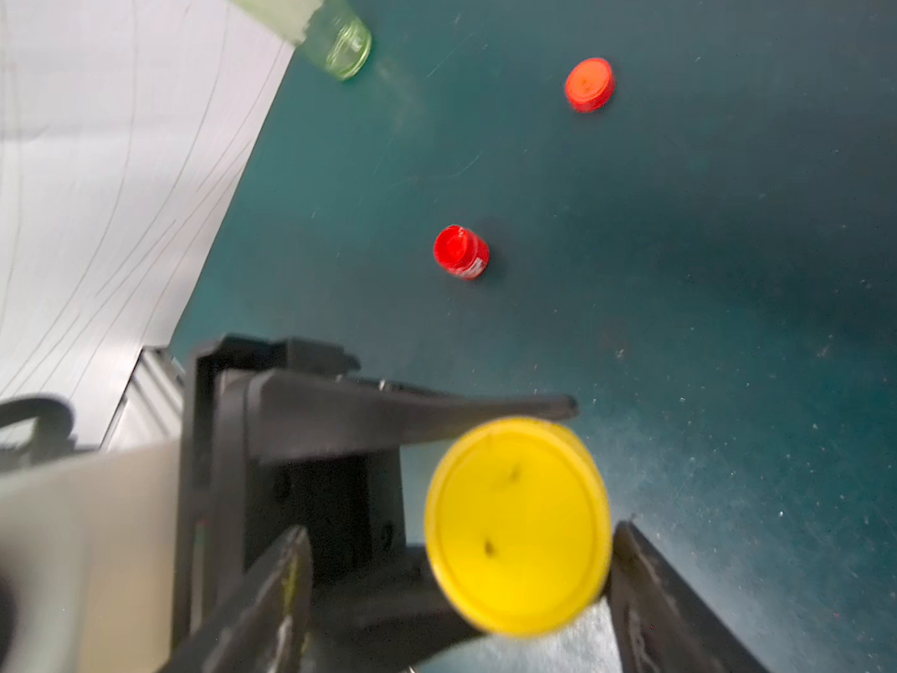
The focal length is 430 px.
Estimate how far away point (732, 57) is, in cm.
28.5
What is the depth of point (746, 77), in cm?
27.9
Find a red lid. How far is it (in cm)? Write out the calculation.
Position in the image: (590, 82)
Opposite edges: (582, 61), (598, 108)
Apparent span = sqrt((598 - 582)^2 + (108 - 61)^2) = 50 px
True span: about 3.7 cm
Distance = focal length * true span / apparent span = 430 * 3.7 / 50 = 31.8 cm
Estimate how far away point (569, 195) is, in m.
0.323
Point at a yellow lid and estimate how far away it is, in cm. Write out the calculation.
Position in the image: (517, 502)
Opposite edges: (424, 527), (611, 527)
Apparent span = 611 - 424 = 187 px
True span: about 3.4 cm
Distance = focal length * true span / apparent span = 430 * 3.4 / 187 = 7.8 cm
